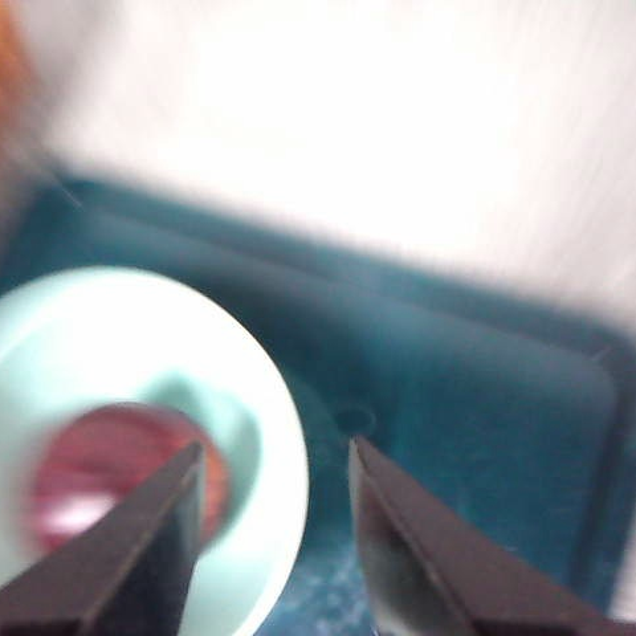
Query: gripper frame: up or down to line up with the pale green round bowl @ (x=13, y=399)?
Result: down
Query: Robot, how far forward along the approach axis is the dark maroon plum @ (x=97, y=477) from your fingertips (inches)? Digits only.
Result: 2
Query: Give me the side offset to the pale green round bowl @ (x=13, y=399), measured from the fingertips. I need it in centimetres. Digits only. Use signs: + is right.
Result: -9
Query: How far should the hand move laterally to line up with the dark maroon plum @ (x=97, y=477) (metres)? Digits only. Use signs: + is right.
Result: -0.06
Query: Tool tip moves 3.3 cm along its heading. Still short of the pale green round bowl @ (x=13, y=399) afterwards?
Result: Yes
